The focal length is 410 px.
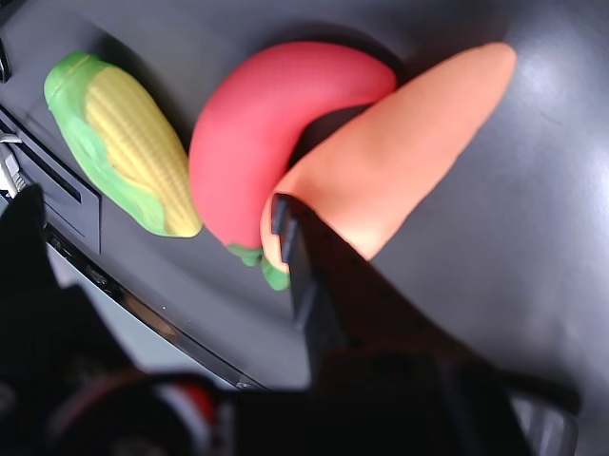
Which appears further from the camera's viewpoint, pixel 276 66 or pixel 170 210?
pixel 170 210

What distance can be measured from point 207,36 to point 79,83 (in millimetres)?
67

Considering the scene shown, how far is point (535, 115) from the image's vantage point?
0.11 meters

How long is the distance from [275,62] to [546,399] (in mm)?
263

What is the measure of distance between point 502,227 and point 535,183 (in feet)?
0.09

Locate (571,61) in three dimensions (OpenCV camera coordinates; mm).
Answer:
(84, -52, 90)

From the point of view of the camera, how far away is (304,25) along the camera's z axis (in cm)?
12.9

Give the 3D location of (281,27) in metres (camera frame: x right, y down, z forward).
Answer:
(-0.005, -0.073, 0.133)

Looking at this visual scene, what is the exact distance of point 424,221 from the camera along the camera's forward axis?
17.2 centimetres

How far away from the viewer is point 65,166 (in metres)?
0.31

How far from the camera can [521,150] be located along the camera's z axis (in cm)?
12.4

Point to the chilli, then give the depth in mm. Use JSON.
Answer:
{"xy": [265, 124], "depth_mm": 136}

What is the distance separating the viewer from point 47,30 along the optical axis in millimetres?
186

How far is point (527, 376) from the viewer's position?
0.22 metres

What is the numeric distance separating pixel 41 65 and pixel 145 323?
37.7cm

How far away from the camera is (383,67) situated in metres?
0.12

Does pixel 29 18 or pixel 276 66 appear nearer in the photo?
pixel 276 66

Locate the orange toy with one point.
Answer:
[400,161]
